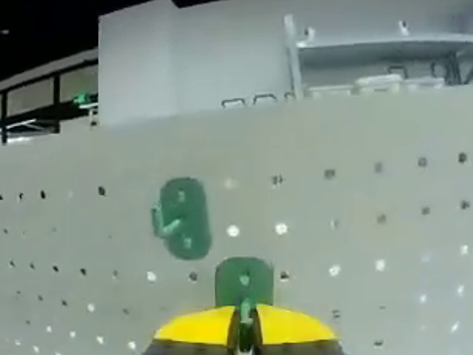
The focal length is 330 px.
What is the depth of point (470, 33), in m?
2.397
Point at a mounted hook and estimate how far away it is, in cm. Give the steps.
Location: (181, 217)
Opposite edges: (175, 179), (185, 258)
Size in pixels = sqrt((185 - 175)**2 + (258 - 179)**2) = 80 px
Physical size ~ 4.4 cm
Distance = focal length * physical size / size in pixels = 330 * 4.4 / 80 = 18.2 cm
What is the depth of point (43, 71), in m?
3.419
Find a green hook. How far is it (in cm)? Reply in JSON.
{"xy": [243, 278], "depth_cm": 12.9}
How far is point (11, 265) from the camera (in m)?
0.196
